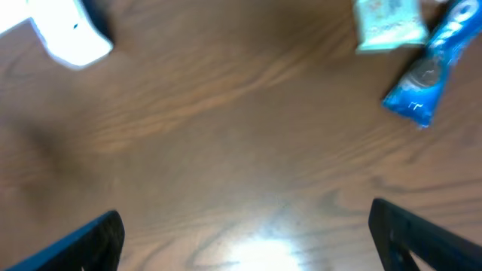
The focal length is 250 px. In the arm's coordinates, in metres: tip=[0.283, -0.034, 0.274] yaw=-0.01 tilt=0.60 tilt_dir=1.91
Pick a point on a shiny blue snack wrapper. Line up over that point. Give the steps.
Shiny blue snack wrapper: at (425, 68)
Spot straight below the gripper: (282, 182)
Offset right in the image ~ 0.188 m
Offset up in the image ~ 0.153 m
Image right, in the arm's axes = (cos(yaw), sin(yaw)) = (cos(-0.01), sin(-0.01)) = (1.000, -0.010)
Image up, in the arm's axes = (-sin(yaw), cos(yaw)) = (0.010, 1.000)
Move = offset right * image right + offset up * image up = 0.188 * (1.000, -0.010) + 0.153 * (0.010, 1.000) = (0.190, 0.151) m
Goal = tip + move = (0.283, -0.034) + (0.190, 0.151) = (0.473, 0.117) m
Distance to move = sqrt(0.190**2 + 0.151**2) = 0.243 m
Lined up to begin with (within 0.02 m)? 0.243 >= 0.02, so no
